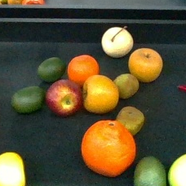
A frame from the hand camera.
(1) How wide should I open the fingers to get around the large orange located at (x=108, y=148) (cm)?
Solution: approximately 9.7 centimeters
